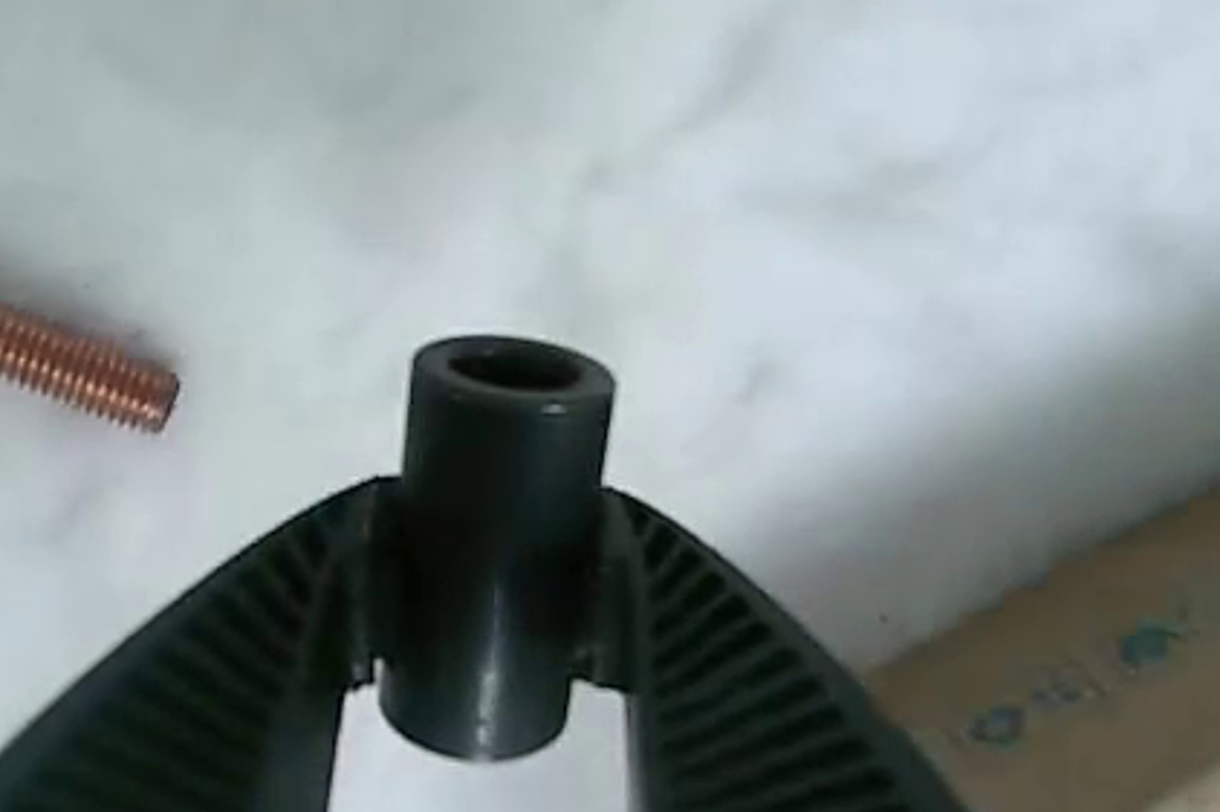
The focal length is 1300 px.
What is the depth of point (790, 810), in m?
0.086
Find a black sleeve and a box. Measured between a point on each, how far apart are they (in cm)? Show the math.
Black sleeve: at (501, 538), depth ≈ 11.9 cm
Box: at (1189, 663), depth ≈ 16.8 cm
Difference across the image ≈ 9.1 cm
Depth difference = 16.8 - 11.9 = 4.9 cm
Total distance = √(difference across the image² + depth difference²) = √(9.1² + 4.9²) = 10.3 cm
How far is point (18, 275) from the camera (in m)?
0.169
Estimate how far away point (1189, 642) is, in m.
0.171
